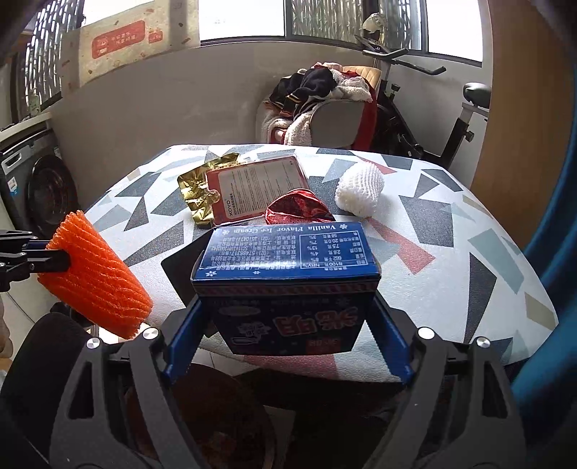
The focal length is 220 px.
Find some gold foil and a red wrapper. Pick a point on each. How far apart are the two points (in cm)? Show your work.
Gold foil: at (199, 197), depth: about 34.1 cm
Red wrapper: at (299, 206), depth: about 27.9 cm
Gap across the image: about 16.2 cm
Depth gap = 34.1 - 27.9 = 6.2 cm
Total distance = sqrt(gap across the image^2 + depth gap^2) = sqrt(16.2^2 + 6.2^2) = 17.3 cm
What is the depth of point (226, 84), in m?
1.069
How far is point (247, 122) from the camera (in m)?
1.256
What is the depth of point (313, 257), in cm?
9.6
